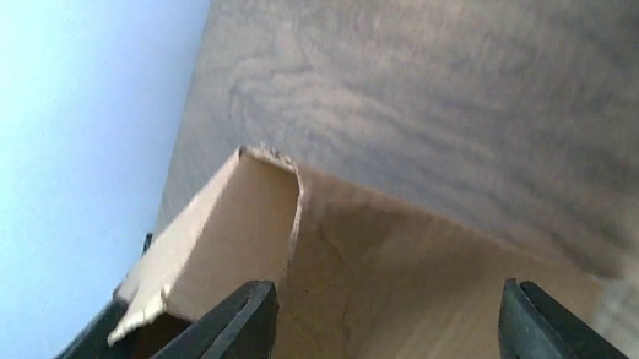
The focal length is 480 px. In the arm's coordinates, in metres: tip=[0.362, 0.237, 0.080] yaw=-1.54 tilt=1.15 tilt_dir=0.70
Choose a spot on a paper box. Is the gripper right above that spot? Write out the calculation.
Paper box: at (390, 289)
Where the gripper would land: (583, 311)
Error right in the picture ≈ -0.015 m
Error up in the picture ≈ 0.004 m
Picture right, in the arm's axes = (cos(yaw), sin(yaw)) = (cos(-1.54), sin(-1.54)) = (0.031, -1.000)
Picture up, in the arm's axes = (-sin(yaw), cos(yaw)) = (1.000, 0.031)
Move = error right × picture right + error up × picture up = -0.015 × (0.031, -1.000) + 0.004 × (1.000, 0.031) = (0.004, 0.015) m
Goal = tip + move = (0.362, 0.237) + (0.004, 0.015) = (0.366, 0.252) m
Distance to move = √(0.004² + 0.015²) = 0.016 m
Lined up (within 0.02 m)? 0.016 < 0.02, so yes
